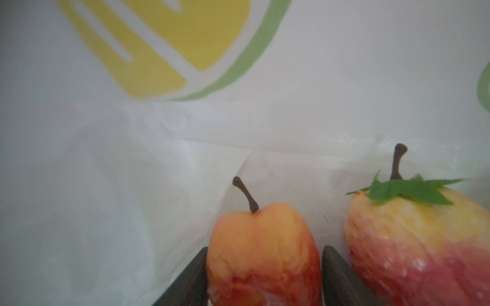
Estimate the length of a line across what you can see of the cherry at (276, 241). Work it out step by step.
Real span ≈ 5.0 cm
Endpoints: (209, 241), (314, 241)
Apparent span = 314 - 209 = 105 px
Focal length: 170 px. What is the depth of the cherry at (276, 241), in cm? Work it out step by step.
Depth = focal length · real span / apparent span = 170 · 5.0 / 105 = 8.1 cm
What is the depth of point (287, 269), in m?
0.071
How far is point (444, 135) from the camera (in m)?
0.109
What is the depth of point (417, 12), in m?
0.149
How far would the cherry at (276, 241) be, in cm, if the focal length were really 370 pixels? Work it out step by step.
Depth = focal length · real span / apparent span = 370 · 5.0 / 105 = 17.6 cm
